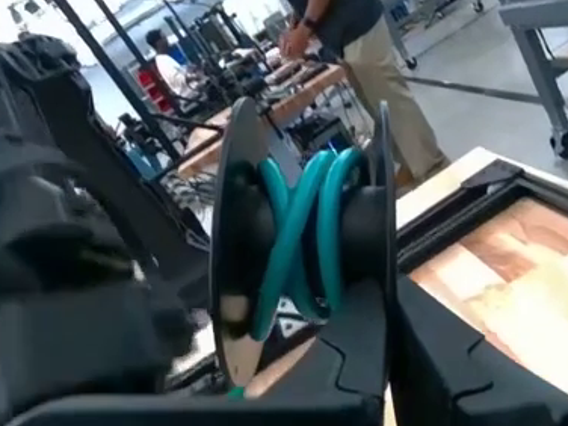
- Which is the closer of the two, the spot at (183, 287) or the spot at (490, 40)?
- The spot at (183, 287).
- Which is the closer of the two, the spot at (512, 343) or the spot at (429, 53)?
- The spot at (512, 343).
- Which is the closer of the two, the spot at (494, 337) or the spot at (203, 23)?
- The spot at (494, 337).
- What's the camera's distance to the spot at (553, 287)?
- Around 42.1 cm.
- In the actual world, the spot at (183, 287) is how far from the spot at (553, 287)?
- Around 36.6 cm.
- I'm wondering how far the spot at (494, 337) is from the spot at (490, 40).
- Around 437.8 cm.
